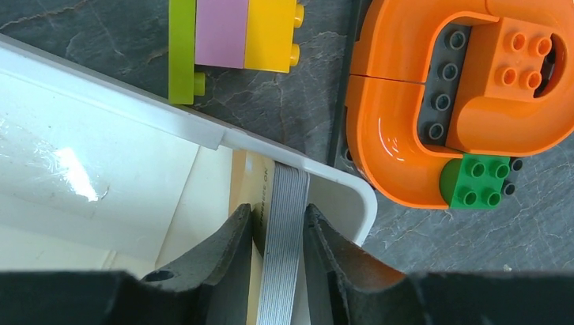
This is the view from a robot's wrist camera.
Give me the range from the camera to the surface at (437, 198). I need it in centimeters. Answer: 19.1
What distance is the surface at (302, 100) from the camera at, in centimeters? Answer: 18.2
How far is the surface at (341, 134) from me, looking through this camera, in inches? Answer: 7.2
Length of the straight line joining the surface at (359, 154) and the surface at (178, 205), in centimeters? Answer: 9.7
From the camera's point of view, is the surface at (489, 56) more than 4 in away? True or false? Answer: True.
